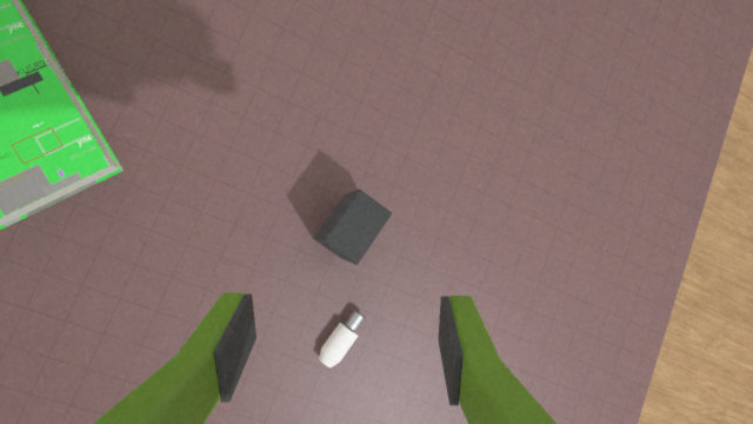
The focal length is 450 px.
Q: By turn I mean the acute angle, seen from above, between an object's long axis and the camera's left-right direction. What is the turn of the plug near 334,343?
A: 53 degrees
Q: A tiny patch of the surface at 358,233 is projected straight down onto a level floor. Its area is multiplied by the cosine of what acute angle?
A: 0 degrees
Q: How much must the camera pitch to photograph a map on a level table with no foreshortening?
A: 14 degrees
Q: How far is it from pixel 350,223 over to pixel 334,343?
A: 0.094m
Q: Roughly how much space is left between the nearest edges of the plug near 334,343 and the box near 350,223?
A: 0.038m
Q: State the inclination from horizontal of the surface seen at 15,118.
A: 0 degrees
